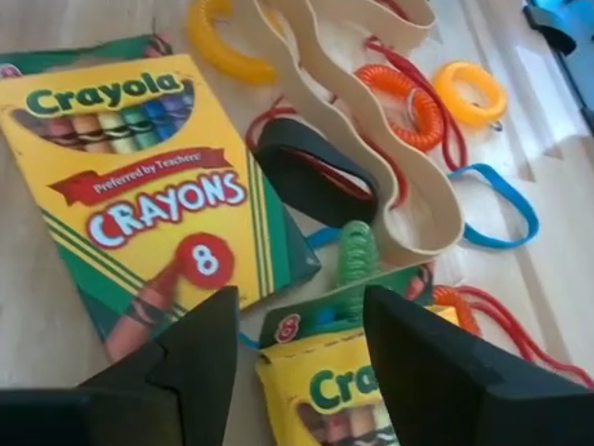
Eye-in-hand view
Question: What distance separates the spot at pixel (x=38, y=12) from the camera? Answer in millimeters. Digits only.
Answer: 148

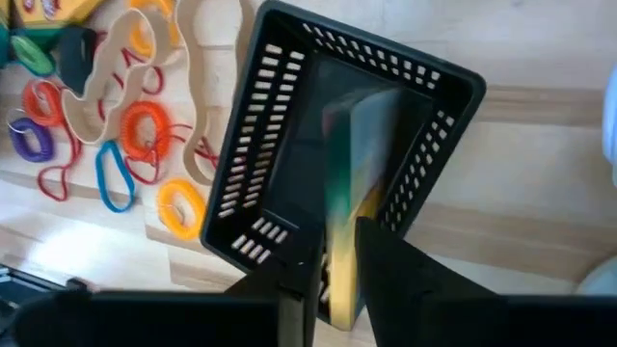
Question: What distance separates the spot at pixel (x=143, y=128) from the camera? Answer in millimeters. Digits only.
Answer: 273

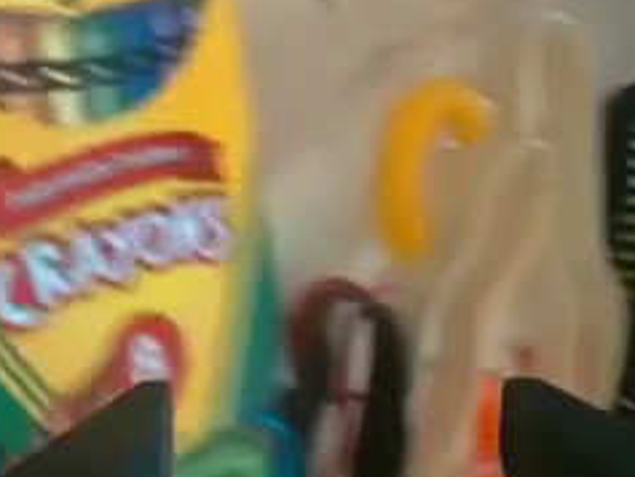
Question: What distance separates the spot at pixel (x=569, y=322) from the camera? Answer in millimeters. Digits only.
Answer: 297

